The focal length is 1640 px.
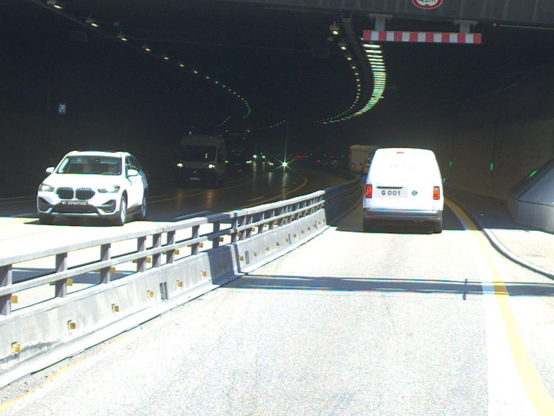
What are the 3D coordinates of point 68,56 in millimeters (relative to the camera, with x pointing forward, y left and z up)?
(70987, 9047, 6523)

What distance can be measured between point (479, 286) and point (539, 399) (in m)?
10.6

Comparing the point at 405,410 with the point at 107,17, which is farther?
the point at 107,17

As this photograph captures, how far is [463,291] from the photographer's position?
20.7 metres

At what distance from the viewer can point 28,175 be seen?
68975 millimetres

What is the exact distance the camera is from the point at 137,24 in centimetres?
4865

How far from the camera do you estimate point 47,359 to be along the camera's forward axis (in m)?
11.8

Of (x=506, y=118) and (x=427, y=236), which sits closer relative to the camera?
(x=427, y=236)

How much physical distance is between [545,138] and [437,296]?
1520 inches

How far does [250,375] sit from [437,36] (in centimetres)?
3009

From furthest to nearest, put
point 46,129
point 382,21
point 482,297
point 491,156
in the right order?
point 491,156
point 46,129
point 382,21
point 482,297

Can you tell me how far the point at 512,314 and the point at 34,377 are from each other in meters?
7.59

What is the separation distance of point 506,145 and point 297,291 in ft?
173

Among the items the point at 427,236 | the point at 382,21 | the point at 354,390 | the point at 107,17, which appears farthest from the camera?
the point at 107,17

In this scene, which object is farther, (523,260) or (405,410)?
(523,260)

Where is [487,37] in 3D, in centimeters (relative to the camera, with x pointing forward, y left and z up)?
(4127, -533, 428)

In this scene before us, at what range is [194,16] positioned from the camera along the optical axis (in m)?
45.0

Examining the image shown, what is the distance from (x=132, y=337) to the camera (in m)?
14.2

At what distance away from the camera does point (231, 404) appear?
10.6 metres

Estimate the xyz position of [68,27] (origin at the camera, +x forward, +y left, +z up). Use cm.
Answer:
(5183, 661, 566)

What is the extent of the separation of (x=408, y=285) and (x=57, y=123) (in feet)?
177

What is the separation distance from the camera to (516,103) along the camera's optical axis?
224ft

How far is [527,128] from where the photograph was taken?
63.5 m
